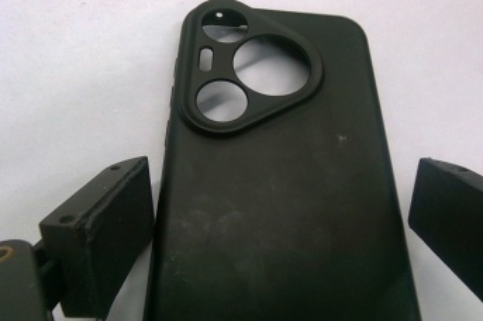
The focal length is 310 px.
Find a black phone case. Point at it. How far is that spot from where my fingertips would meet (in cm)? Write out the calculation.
Where the fingertips would meet: at (277, 186), depth ≈ 11.2 cm
Black phone case: at (280, 258), depth ≈ 7.9 cm
Ahead = object depth - fingertip depth = 7.9 - 11.2 = -3.3 cm
Right of the fingertips ≈ -0.2 cm
Down from the fingertips ≈ 1.7 cm
Total distance = √(ahead² + right² + down²) = √((-3.3)² + (-0.2)² + 1.7²) = 3.7 cm
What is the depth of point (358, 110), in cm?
11.1
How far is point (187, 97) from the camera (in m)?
0.106
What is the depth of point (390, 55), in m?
0.138
